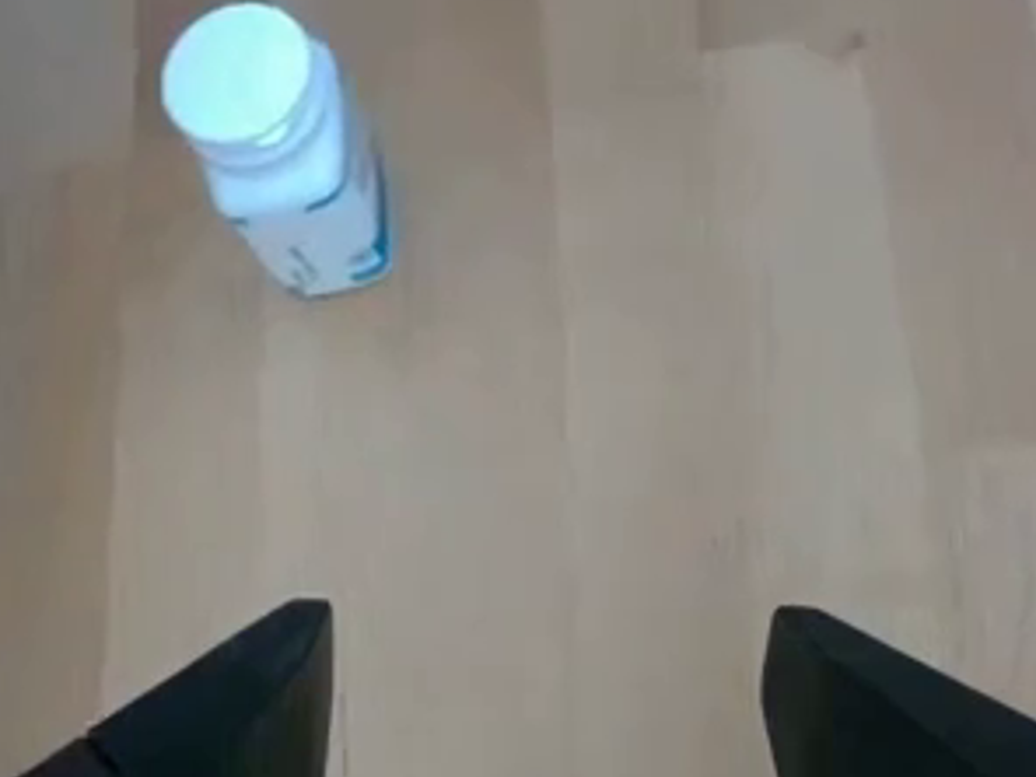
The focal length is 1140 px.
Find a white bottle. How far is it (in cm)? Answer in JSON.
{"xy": [257, 103], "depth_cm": 27.3}
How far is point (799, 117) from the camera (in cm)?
33.3
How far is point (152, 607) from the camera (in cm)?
33.8
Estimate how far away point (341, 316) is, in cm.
34.8
